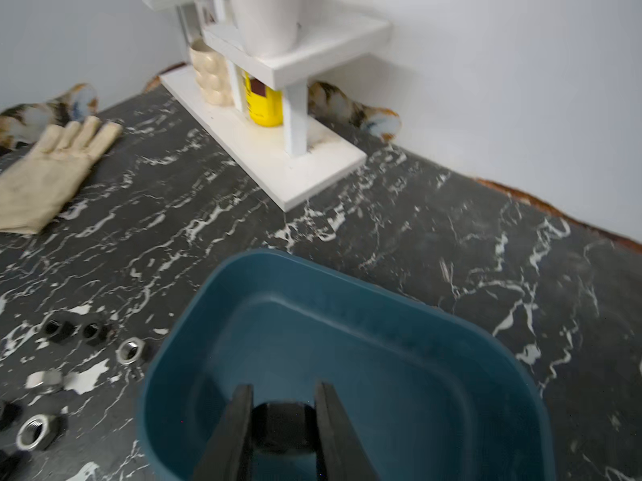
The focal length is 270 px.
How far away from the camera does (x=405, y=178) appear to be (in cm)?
40.3

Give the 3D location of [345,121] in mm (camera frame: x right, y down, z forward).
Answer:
(41, -205, 511)

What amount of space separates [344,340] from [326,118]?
0.376 meters

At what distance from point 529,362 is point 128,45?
0.834 metres

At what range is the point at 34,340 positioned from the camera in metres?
0.237

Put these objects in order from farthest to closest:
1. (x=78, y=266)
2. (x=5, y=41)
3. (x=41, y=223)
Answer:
(x=5, y=41) > (x=41, y=223) > (x=78, y=266)

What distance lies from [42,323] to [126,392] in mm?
133

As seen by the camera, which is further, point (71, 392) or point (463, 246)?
point (463, 246)

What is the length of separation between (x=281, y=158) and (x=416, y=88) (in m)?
0.217

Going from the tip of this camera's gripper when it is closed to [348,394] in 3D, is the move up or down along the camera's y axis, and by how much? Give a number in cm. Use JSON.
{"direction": "down", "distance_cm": 7.1}

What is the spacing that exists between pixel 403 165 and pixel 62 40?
666 millimetres

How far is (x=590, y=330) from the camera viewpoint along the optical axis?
11.29 inches

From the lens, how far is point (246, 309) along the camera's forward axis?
0.872 feet

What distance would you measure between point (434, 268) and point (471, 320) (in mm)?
59

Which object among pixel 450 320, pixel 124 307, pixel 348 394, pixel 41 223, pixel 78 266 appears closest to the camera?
pixel 450 320

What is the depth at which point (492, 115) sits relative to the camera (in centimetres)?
37.8

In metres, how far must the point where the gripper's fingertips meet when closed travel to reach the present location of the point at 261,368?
0.161

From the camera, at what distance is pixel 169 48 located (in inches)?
24.12

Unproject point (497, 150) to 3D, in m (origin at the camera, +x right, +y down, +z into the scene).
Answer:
(0.230, -0.111, 0.395)

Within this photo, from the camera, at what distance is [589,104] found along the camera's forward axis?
322 mm

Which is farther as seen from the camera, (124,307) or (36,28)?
(36,28)

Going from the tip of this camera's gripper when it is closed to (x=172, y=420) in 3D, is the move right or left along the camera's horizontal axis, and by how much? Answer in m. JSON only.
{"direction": "left", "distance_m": 0.101}

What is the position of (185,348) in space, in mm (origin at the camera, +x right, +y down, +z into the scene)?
(-109, 81, 201)

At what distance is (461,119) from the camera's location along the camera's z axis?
40.2 centimetres

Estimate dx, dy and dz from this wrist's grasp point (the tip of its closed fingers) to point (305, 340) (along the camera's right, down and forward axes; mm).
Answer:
(-4, 37, 162)

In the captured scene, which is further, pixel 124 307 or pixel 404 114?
pixel 404 114

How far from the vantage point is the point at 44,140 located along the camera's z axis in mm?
405
